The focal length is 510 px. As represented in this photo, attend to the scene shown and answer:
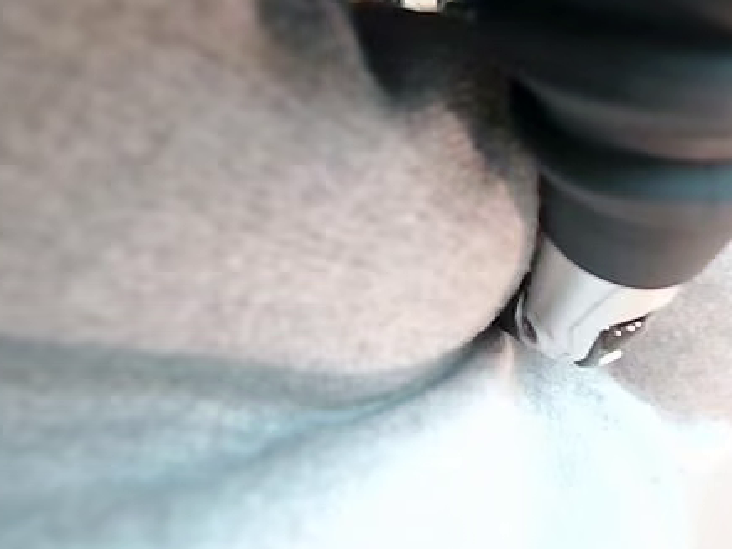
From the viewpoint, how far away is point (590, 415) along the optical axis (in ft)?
0.324

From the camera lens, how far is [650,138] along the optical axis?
0.055 meters

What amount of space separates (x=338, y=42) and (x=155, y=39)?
0.069 feet

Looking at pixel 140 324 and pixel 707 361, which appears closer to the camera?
pixel 140 324

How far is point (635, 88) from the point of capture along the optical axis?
0.050m

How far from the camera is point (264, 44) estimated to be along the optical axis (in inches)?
2.58

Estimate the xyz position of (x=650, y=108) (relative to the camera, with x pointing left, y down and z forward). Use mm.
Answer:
(-31, -18, 51)

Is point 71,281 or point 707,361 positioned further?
point 707,361

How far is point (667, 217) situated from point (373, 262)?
0.042 metres

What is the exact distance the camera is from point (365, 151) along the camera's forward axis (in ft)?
0.230

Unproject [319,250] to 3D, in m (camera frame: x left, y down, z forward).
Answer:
(0.006, -0.003, 0.071)

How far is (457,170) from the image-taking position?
7.2 cm

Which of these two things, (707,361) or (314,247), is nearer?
(314,247)

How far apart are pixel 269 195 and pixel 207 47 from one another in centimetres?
1.9

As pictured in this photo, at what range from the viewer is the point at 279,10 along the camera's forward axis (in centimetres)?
6.5

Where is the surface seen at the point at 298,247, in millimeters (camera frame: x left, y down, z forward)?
(9, -4, 70)

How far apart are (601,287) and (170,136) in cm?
6.3

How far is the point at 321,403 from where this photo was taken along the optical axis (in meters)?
0.085

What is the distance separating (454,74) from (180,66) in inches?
1.31

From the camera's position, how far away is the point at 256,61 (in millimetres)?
66
